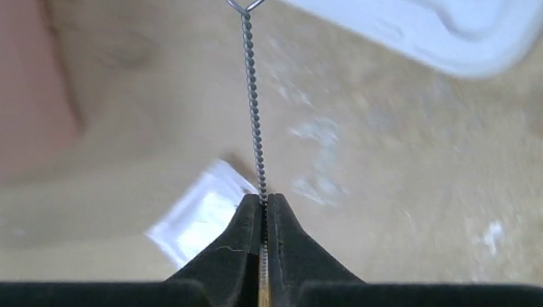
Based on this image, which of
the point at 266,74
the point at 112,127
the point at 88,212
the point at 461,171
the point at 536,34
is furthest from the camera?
the point at 88,212

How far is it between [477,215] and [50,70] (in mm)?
305

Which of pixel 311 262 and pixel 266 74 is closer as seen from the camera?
pixel 311 262

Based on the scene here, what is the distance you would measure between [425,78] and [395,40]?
1.20 inches

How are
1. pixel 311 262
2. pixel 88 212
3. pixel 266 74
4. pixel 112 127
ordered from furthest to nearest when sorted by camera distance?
pixel 88 212 > pixel 112 127 > pixel 266 74 > pixel 311 262

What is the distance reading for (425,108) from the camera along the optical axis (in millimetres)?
274

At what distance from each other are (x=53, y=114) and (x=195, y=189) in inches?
4.43

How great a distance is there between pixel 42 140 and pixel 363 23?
8.66 inches

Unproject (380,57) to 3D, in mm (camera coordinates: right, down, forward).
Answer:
(66, -58, 275)

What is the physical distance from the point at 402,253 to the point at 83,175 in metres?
0.247

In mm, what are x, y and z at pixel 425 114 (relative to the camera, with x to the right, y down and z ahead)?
(93, -24, 274)

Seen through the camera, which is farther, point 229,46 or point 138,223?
point 138,223

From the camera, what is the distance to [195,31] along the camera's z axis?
0.304 meters

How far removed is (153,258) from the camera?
1.158ft

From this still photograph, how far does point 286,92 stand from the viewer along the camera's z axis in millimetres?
296

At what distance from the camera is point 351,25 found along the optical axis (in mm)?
266

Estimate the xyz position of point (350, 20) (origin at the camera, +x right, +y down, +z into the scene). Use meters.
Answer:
(0.046, -0.078, 0.264)

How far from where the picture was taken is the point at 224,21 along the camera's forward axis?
0.297 meters

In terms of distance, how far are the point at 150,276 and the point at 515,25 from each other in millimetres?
305

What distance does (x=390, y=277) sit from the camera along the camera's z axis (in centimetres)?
30.2

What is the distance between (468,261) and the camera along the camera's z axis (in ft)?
0.937

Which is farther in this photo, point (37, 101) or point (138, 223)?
point (138, 223)

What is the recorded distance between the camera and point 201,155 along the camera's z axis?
0.322 metres
